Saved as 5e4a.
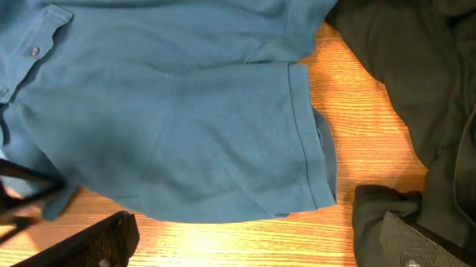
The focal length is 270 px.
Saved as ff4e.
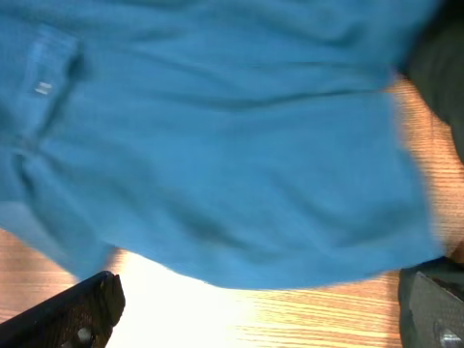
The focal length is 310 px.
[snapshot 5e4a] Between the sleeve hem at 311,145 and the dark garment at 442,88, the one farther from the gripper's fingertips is the dark garment.
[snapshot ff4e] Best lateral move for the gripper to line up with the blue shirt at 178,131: left.
